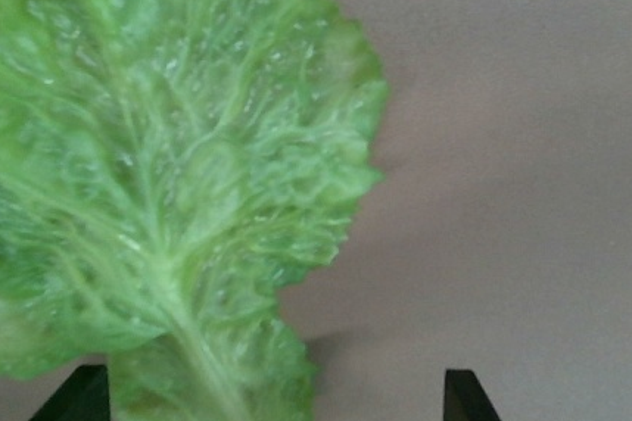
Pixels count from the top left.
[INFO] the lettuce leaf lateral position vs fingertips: 1.1 inches to the left
